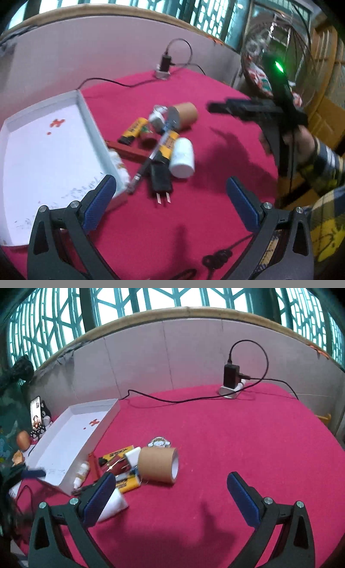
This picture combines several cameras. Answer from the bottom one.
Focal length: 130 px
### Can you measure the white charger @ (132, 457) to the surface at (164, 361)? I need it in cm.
33.0

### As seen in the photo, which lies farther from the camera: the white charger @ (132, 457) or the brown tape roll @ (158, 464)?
white charger

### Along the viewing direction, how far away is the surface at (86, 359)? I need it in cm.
34.5

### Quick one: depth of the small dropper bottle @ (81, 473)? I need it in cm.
20.7

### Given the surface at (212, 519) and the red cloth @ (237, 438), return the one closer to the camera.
surface at (212, 519)

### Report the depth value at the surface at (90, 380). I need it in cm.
39.8

